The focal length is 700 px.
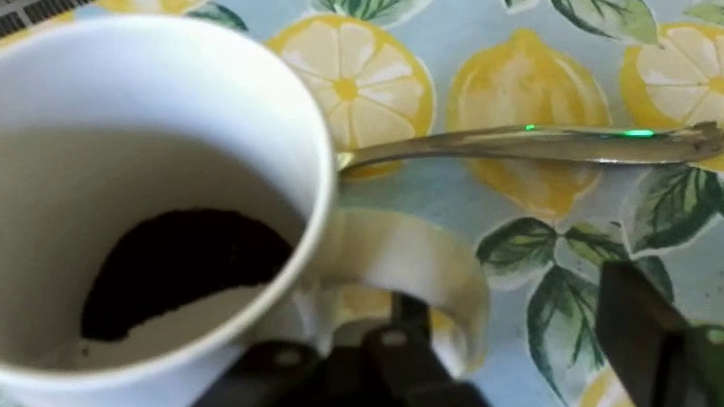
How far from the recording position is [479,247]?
235mm

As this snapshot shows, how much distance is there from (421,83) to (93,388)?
187mm

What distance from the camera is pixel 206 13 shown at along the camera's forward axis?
11.42 inches

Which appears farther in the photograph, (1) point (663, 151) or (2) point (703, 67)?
(2) point (703, 67)

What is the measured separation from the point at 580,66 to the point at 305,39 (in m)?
0.11

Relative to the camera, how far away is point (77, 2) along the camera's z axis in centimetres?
131.3

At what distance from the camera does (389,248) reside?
0.16m

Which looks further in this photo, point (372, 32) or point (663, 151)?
point (372, 32)

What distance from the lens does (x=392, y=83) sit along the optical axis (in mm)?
272

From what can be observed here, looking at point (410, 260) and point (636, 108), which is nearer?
point (410, 260)

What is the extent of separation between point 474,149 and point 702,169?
0.08 meters

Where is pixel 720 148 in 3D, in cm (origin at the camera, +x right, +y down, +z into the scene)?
(13.2, -2.0, 25.4)

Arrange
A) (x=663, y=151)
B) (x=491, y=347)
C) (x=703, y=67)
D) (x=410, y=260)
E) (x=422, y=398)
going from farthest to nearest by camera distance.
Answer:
(x=703, y=67), (x=663, y=151), (x=491, y=347), (x=410, y=260), (x=422, y=398)

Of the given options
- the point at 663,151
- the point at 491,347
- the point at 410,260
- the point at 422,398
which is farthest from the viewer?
the point at 663,151

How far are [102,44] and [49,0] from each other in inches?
51.84

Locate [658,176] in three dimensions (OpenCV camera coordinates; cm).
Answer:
(10.7, -1.0, 24.9)

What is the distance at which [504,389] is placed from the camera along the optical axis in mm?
210

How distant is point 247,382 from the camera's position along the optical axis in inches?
4.36

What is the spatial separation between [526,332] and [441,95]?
0.321ft

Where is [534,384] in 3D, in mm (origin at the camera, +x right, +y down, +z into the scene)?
(53, 55, 211)

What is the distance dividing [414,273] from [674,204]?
0.433ft

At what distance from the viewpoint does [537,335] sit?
0.22 meters

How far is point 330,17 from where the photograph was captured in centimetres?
28.9
